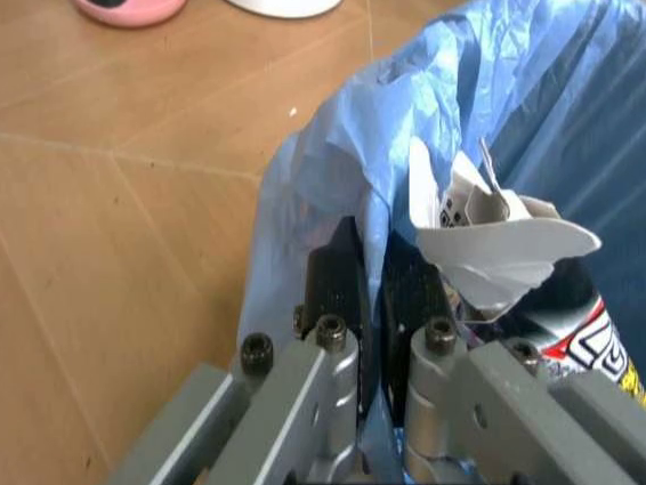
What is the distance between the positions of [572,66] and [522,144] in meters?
0.035

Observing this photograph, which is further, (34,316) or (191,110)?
(191,110)

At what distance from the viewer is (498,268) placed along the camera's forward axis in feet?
0.367

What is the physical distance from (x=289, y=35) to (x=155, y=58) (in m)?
0.231

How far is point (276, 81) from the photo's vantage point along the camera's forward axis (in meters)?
0.618

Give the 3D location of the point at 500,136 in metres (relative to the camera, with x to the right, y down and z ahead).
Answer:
(0.088, -0.040, 0.180)

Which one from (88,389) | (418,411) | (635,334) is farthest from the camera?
(88,389)

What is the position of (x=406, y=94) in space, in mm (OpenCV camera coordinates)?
(26, -34, 111)

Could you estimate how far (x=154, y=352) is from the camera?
0.401m

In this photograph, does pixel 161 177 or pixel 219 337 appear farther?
pixel 161 177

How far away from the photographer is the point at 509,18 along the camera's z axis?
0.133 metres

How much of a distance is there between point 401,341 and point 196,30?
2.187 ft

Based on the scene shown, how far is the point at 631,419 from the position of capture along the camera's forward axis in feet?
0.216

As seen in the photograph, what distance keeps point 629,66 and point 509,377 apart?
0.502ft

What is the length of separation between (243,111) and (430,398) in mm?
543

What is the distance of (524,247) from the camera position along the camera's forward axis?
4.14 inches

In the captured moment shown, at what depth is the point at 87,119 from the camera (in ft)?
1.699

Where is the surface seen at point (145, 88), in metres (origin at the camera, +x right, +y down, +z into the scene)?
(-0.268, -0.175, 0.561)

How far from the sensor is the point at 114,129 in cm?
51.8

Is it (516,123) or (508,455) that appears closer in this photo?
(508,455)

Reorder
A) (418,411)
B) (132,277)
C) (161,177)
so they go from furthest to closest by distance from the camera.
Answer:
(161,177)
(132,277)
(418,411)

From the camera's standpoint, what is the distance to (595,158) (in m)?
0.183

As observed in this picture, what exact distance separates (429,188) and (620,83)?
0.115 metres
